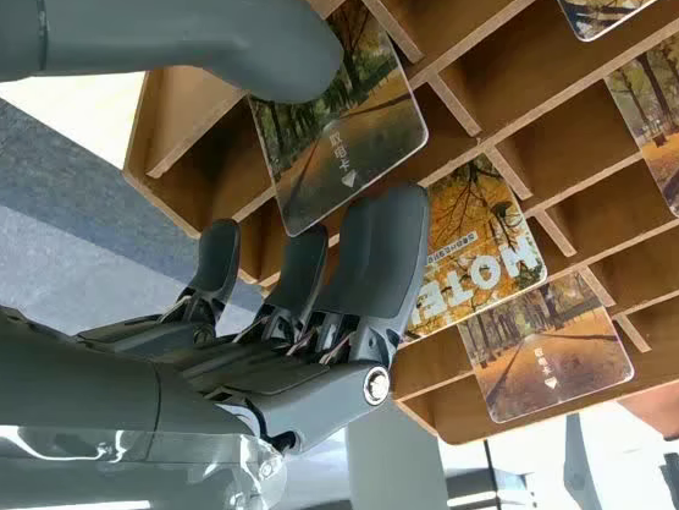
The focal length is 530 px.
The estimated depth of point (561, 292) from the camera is 175mm.
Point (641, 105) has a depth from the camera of 139mm.
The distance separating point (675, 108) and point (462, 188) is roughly 63mm.
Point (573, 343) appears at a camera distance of 171mm.
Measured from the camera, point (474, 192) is 164mm away.
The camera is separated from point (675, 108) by 134mm.
